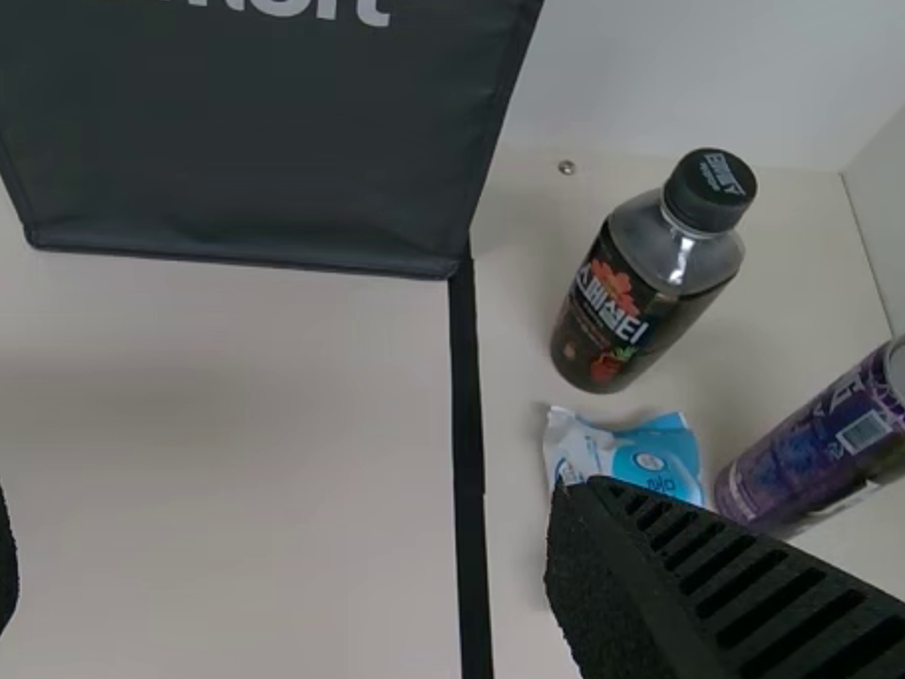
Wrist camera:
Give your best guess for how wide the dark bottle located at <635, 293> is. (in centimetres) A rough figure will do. 7
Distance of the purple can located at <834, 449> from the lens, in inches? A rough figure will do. 15
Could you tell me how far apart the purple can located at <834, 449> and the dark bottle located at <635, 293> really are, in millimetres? 126
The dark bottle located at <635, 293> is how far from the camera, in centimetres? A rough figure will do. 42
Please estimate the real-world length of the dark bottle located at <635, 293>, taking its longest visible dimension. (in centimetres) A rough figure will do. 16
